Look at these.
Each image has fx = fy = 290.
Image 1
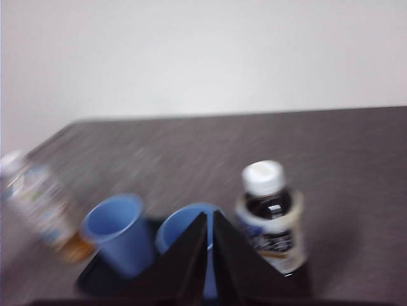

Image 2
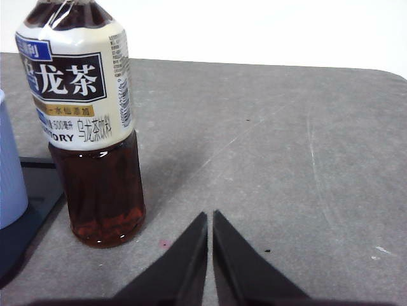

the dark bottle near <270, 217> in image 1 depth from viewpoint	247 mm.
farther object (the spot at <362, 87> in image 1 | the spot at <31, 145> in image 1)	The spot at <31, 145> in image 1.
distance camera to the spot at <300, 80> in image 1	682 mm.
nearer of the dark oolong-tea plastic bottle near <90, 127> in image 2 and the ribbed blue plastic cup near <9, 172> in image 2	The dark oolong-tea plastic bottle.
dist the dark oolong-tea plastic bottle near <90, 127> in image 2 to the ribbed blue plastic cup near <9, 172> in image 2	111 mm.
